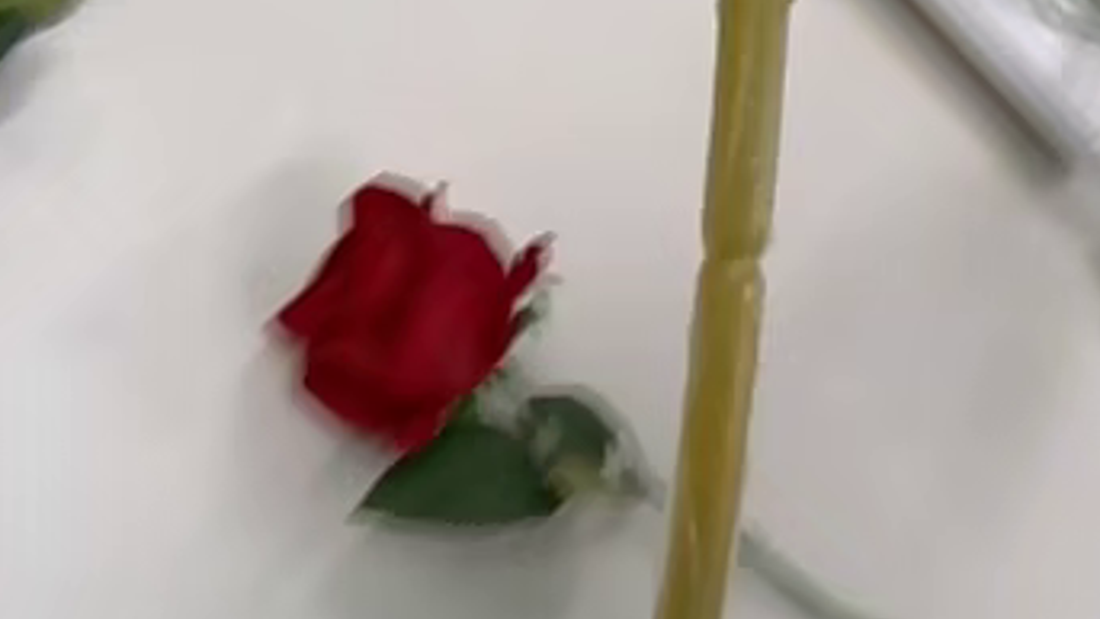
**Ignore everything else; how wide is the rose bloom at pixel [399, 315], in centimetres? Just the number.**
6.3

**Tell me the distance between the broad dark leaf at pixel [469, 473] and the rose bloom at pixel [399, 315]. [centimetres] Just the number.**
5.6

